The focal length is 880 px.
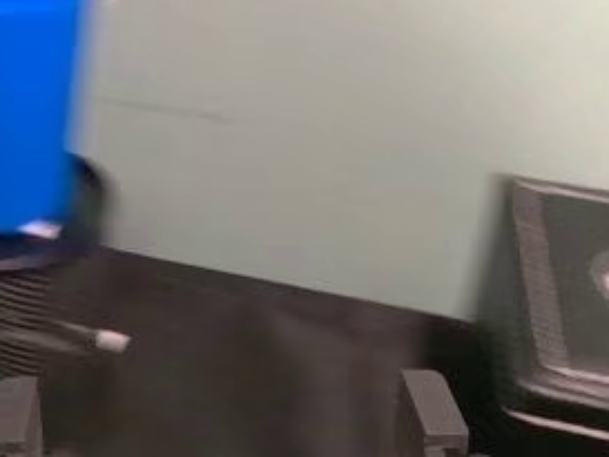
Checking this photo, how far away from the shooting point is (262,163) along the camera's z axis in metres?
0.720

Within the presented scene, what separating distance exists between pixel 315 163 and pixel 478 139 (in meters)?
0.125

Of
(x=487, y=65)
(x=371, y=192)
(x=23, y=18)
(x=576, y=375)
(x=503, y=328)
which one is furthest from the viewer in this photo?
(x=371, y=192)

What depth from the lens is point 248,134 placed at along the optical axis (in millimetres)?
706

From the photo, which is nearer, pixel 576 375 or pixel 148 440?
pixel 576 375

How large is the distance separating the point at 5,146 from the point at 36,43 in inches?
1.44

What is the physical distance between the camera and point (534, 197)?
356mm

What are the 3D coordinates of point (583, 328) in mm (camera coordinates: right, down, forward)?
(83, 29, 290)

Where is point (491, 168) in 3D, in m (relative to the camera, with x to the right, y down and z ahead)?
(0.138, -0.047, 0.689)

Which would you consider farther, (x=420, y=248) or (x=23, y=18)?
(x=420, y=248)

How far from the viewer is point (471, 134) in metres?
0.678

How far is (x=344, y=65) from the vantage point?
66.3 cm

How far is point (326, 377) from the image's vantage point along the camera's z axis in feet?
1.286

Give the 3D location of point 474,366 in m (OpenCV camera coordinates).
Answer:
(0.064, 0.053, 0.366)

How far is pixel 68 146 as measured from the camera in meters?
0.284

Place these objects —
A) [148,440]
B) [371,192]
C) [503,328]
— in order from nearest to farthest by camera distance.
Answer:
[503,328]
[148,440]
[371,192]

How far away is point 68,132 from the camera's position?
280mm

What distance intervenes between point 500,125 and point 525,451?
0.429 m

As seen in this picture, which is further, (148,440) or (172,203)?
(172,203)

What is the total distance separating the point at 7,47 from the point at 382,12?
43.0cm

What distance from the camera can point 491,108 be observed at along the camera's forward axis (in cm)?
66.4

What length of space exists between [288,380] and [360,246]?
1.204 feet

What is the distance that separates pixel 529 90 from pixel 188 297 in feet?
1.112
